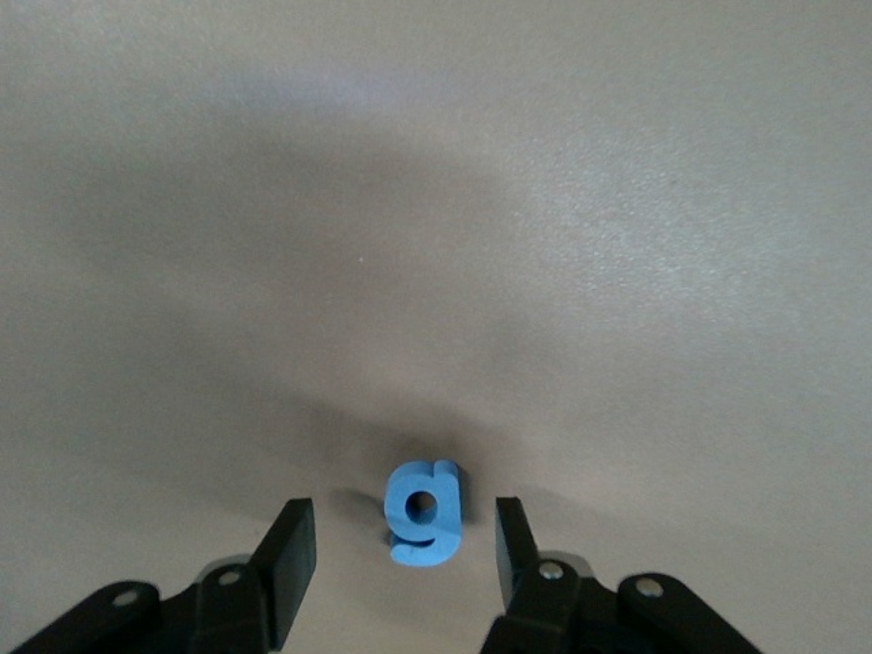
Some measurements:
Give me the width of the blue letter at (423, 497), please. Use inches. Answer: approximately 0.9 inches
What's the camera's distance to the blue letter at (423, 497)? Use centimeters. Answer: approximately 16.7 centimeters
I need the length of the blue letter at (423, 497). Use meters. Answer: approximately 0.033 meters
